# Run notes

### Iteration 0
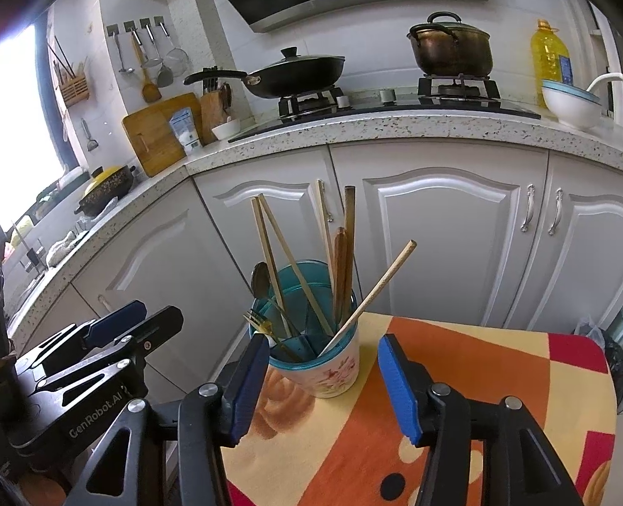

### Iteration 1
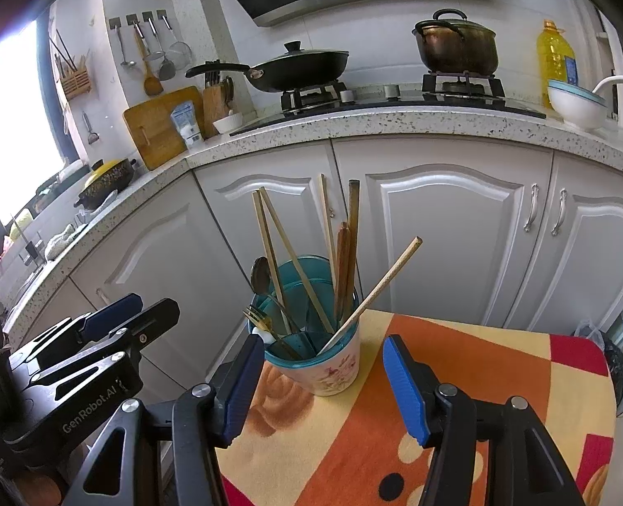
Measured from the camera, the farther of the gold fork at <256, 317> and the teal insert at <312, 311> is the teal insert.
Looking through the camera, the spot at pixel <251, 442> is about 10 in away.
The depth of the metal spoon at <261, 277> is 11 in.
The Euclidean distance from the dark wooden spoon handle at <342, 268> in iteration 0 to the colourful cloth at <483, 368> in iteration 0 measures 9 in.
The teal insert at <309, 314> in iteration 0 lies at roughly 12 in from the camera.
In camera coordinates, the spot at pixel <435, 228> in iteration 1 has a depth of 20 in.
